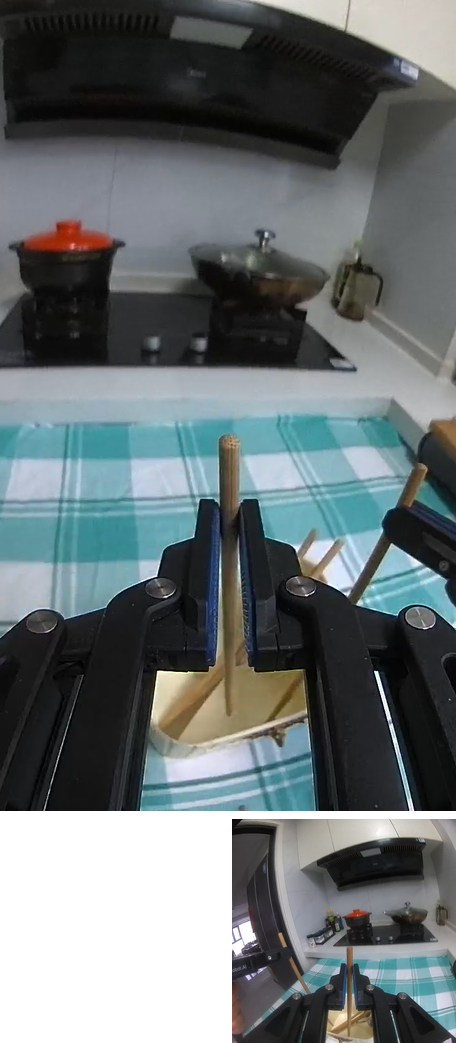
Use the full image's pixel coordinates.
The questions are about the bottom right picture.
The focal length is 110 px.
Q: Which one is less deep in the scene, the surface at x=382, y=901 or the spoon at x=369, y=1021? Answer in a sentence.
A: Of the surface at x=382, y=901 and the spoon at x=369, y=1021, the one in front from the camera's view is the spoon at x=369, y=1021.
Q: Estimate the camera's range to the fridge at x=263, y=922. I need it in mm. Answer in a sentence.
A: Along the camera's viewing axis, the fridge at x=263, y=922 is 940 millimetres out.
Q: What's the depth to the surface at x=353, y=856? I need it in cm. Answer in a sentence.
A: The surface at x=353, y=856 lies at roughly 70.2 centimetres from the camera.
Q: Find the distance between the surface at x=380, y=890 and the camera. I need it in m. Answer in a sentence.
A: Measured from the camera, the surface at x=380, y=890 is 0.966 metres away.
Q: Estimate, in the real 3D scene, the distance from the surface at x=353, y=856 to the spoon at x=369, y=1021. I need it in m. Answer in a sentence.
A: The estimated distance from the spoon at x=369, y=1021 to the surface at x=353, y=856 is 0.969 metres.
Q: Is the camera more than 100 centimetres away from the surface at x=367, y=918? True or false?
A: false
